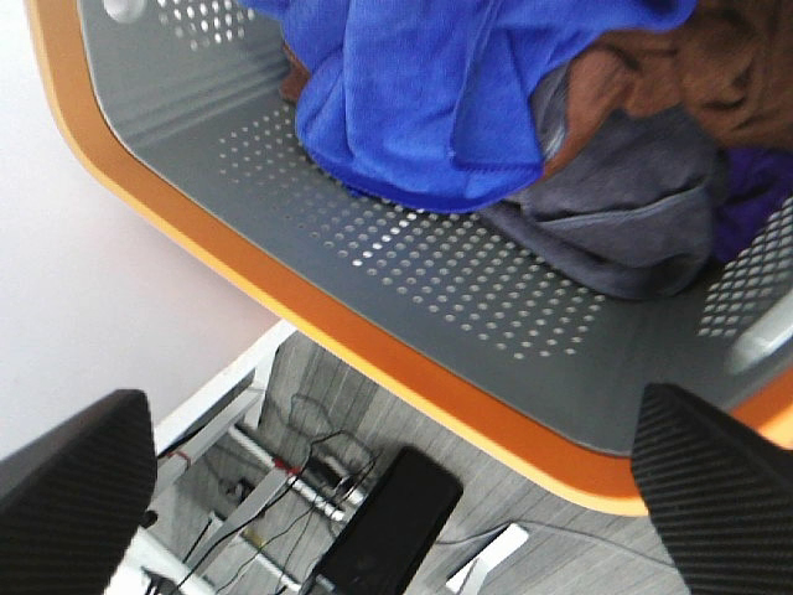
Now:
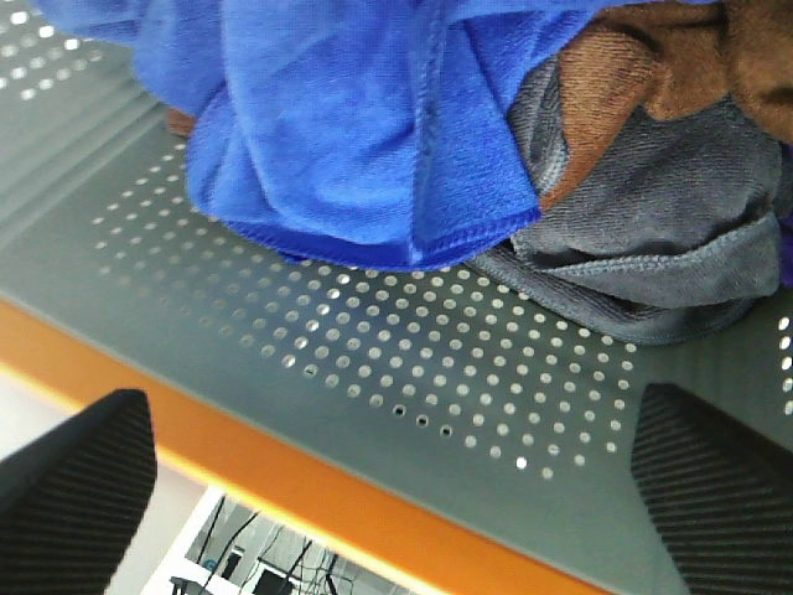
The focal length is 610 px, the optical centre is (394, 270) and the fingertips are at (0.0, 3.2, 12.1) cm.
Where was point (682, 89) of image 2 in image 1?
[648, 95]
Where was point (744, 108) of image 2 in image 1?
[688, 112]
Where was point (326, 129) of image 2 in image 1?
[400, 95]
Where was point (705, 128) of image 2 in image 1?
[662, 127]
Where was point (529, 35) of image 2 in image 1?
[550, 44]
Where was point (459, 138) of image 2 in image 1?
[492, 103]
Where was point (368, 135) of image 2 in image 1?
[428, 106]
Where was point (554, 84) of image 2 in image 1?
[563, 83]
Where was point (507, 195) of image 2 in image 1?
[520, 148]
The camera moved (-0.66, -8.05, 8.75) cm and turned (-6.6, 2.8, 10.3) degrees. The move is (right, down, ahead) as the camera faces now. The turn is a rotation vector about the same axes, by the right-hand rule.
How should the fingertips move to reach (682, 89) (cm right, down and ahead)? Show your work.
In image 1: (648, 95)
Lens distortion: small
Corrected for the turn = (648, 95) rotated by (6.6, -2.8, -10.3) degrees = (582, -22)
Parallax in y = -22 − 89 = -111 px
Pixels from centre = -22 − 270 = -292 px
Depth = (focal length × move down − pixels from centre × move ahead) / parallax = (610 × (-8.05) − (-292) × 8.75) / (-111) = (-4910.5 − (-2555)) / (-111) = -2355.5 / (-111) = 21.2 cm
Right of the camera = (x − centre x) × depth / focal length = (682 − 394) × 21.2 / 610 = 10.0 cm
Down from the camera = (y − centre y) × depth / focal length = (89 − 270) × 21.2 / 610 = -6.3 cm
Offset = (right, down, depth) − fingertips = (10.0, -6.3, 21.2) − (0.0, 3.2, 12.1) = (10.0, -9.5, 9.1) cm
Between the fingers? no
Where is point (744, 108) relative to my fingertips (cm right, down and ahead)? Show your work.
In image 1: (688, 112)
Lens distortion: small
Corrected for the turn = (688, 112) rotated by (6.6, -2.8, -10.3) degrees = (624, -10)
Parallax in x = 624 − 744 = -120 px
Pixels from centre = 624 − 394 = 230 px
Depth = (focal length × move right − pixels from centre × move ahead) / parallax = (610 × (-0.66) − 230 × 8.75) / (-120) = (-402.6 − 2012.5) / (-120) = -2415.1 / (-120) = 20.1 cm
Right of the camera = (x − centre x) × depth / focal length = (744 − 394) × 20.1 / 610 = 11.5 cm
Down from the camera = (y − centre y) × depth / focal length = (108 − 270) × 20.1 / 610 = -5.3 cm
Offset = (right, down, depth) − fingertips = (11.5, -5.3, 20.1) − (0.0, 3.2, 12.1) = (11.5, -8.5, 8.0) cm
Between the fingers? no
